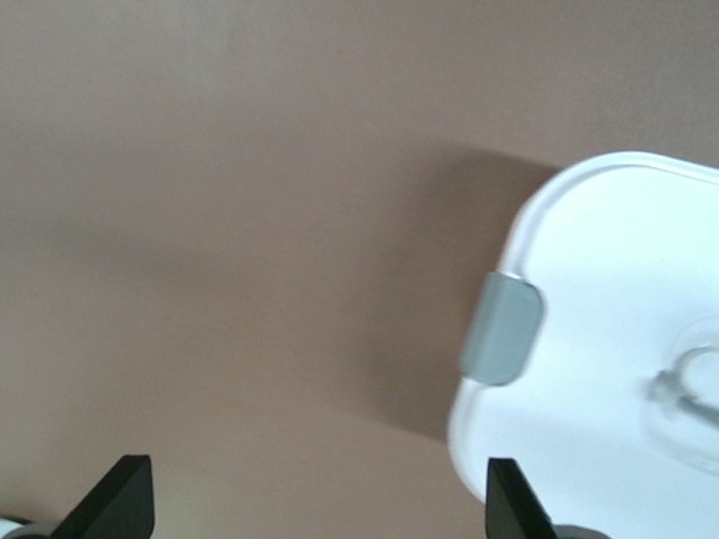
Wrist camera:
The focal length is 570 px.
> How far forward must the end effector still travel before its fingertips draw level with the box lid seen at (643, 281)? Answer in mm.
156
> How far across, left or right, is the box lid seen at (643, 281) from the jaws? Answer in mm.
171 right
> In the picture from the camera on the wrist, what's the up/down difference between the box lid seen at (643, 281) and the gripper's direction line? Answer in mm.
44 up
